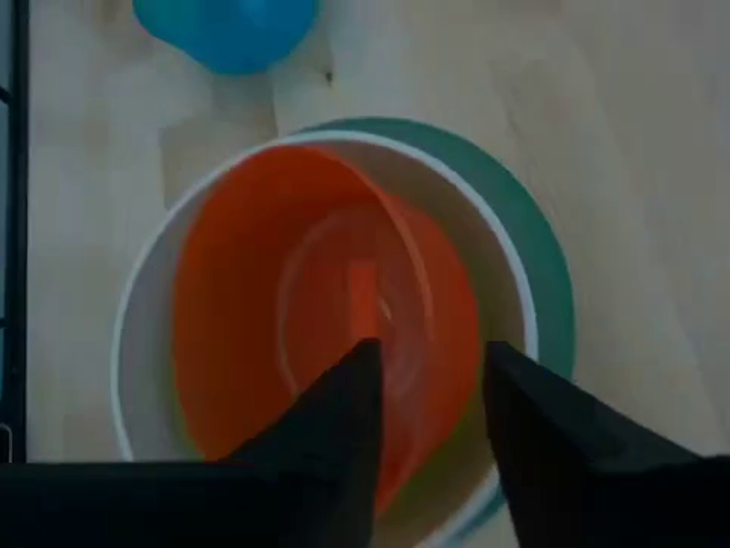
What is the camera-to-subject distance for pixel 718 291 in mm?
214

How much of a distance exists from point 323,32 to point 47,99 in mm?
233

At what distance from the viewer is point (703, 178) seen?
0.226 metres

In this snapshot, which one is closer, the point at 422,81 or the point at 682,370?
the point at 682,370

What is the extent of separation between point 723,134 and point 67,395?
396mm

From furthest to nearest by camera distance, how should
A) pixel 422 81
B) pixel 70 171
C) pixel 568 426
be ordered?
pixel 70 171, pixel 422 81, pixel 568 426

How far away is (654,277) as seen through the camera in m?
0.223

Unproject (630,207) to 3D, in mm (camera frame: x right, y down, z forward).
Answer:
(128, -32, 233)

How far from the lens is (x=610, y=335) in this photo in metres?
0.224

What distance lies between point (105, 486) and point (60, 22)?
0.489 meters

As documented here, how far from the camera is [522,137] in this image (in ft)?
0.848

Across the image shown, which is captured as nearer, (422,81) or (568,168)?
(568,168)

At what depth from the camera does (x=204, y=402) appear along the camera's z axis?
19.2 cm

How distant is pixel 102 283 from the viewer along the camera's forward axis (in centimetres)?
32.6

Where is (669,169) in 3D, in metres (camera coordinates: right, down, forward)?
(0.147, -0.050, 0.232)

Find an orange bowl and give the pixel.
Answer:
[323,289]

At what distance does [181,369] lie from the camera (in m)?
0.191

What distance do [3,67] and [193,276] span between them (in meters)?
0.368
